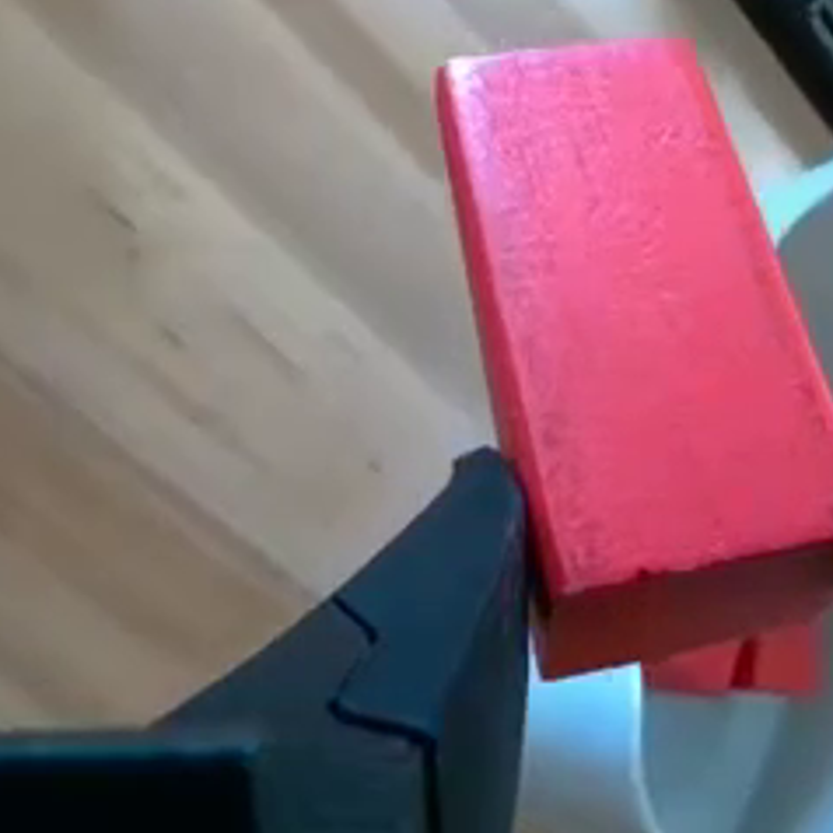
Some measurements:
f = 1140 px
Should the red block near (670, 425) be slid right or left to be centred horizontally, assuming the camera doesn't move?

left

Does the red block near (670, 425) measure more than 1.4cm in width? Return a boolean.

true

